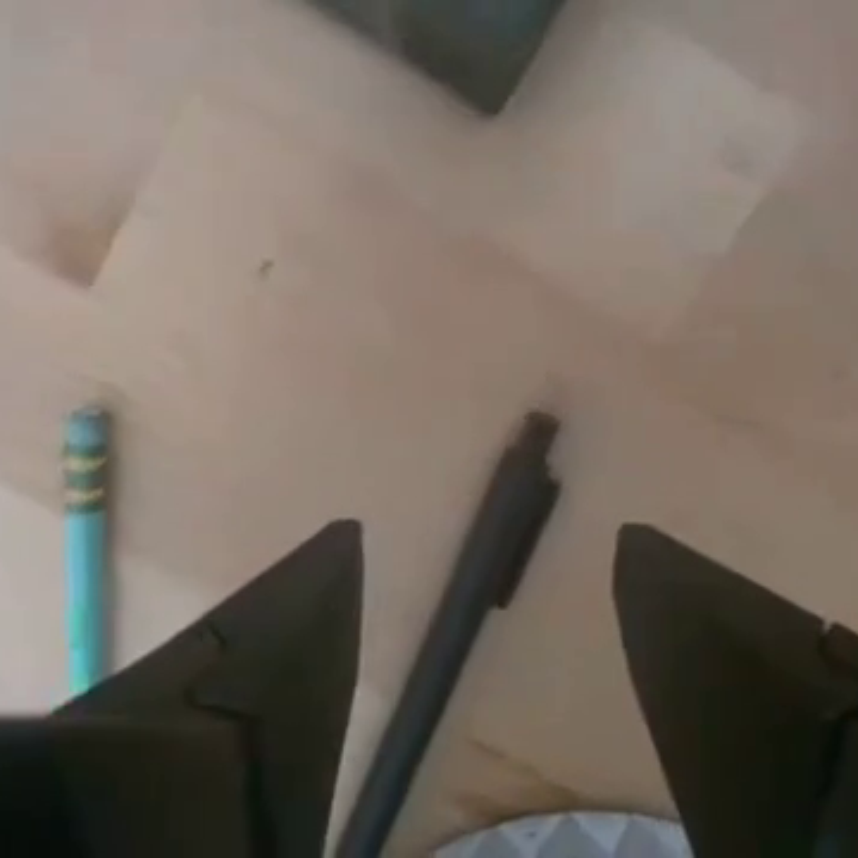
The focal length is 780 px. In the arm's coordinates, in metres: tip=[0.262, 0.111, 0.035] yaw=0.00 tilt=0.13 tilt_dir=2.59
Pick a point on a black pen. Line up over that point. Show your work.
Black pen: pixel (468, 585)
Spot straight below the gripper: (507, 472)
Gap right in the picture ≈ -0.007 m
Gap up in the picture ≈ -0.023 m
Picture right, in the arm's axes = (cos(yaw), sin(yaw)) = (cos(0.00), sin(0.00)) = (1.000, 0.000)
Picture up, in the arm's axes = (-sin(yaw), cos(yaw)) = (0.000, 1.000)
Move = gap right * picture right + gap up * picture up = -0.007 * (1.000, 0.000) + (-0.023) * (0.000, 1.000) = (-0.007, -0.023) m
New position = tip + move = (0.262, 0.111) + (-0.007, -0.023) = (0.255, 0.088) m
Length of the move = sqrt((-0.007)^2 + (-0.023)^2) = 0.024 m
Lined up to begin with (within 0.02 m)? 0.024 >= 0.02, so no
